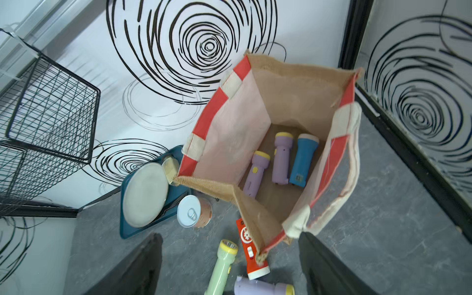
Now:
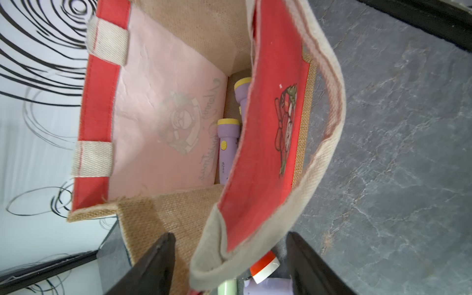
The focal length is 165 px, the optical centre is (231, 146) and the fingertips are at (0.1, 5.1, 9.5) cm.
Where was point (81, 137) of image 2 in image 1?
[194, 131]
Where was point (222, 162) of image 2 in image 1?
[249, 181]
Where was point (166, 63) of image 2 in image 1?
[247, 104]
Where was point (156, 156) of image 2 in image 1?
[217, 159]
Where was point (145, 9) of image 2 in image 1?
[254, 74]
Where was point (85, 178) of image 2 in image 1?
[188, 157]
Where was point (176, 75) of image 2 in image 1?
[247, 113]
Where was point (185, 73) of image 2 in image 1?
[252, 113]
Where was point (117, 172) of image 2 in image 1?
[200, 160]
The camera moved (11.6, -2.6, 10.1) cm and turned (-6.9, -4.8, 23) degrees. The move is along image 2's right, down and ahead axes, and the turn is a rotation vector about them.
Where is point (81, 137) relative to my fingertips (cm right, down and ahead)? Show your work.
Same point in image 1: (194, 131)
Lens distortion: small
Corrected for the turn = (194, 131) rotated by (6.9, 4.8, -23) degrees = (201, 125)
Shift in x = 201 - 81 = 120 px
Pixels from centre = 201 - 231 = -30 px
Depth = (focal length · move right - pixels from centre · move ahead) / shift = (165 · 11.6 - (-30) · 10.1) / 120 = (1914 - (-303)) / 120 = 2217 / 120 = 18.5 cm
Right of the camera = (x - centre x) · depth / focal length = (81 - 231) · 18.5 / 165 = -16.8 cm
Down from the camera = (y - centre y) · depth / focal length = (137 - 146) · 18.5 / 165 = -1.0 cm
Offset = (right, down, depth) - fingertips = (-16.8, -1.0, 18.5) - (0.1, 5.1, 9.5) = (-16.9, -6.1, 9.0) cm
Between the fingers? no
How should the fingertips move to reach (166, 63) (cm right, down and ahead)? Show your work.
Same point in image 1: (247, 104)
Lens distortion: small
Corrected for the turn = (247, 104) rotated by (6.9, 4.8, -23) degrees = (239, 76)
Shift in x = 239 - 166 = 73 px
Pixels from centre = 239 - 231 = 8 px
Depth = (focal length · move right - pixels from centre · move ahead) / shift = (165 · 11.6 - 8 · 10.1) / 73 = (1914 - 80.8) / 73 = 1833.2 / 73 = 25.1 cm
Right of the camera ≈ -9.8 cm
Down from the camera ≈ -11.8 cm
Offset = (right, down, depth) - fingertips = (-9.8, -11.8, 25.1) - (0.1, 5.1, 9.5) = (-9.9, -16.9, 15.6) cm
Between the fingers? no
